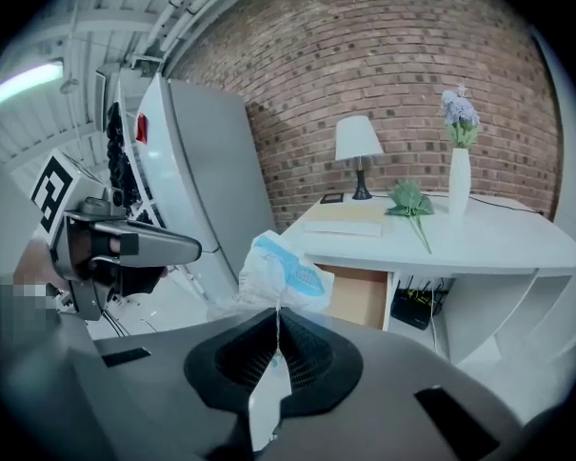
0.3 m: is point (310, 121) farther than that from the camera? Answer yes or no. Yes
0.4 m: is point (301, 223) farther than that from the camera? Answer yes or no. Yes
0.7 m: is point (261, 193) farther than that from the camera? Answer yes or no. Yes
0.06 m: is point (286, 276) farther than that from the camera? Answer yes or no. Yes
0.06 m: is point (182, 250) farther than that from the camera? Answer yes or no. Yes
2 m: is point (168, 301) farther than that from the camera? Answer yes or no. No
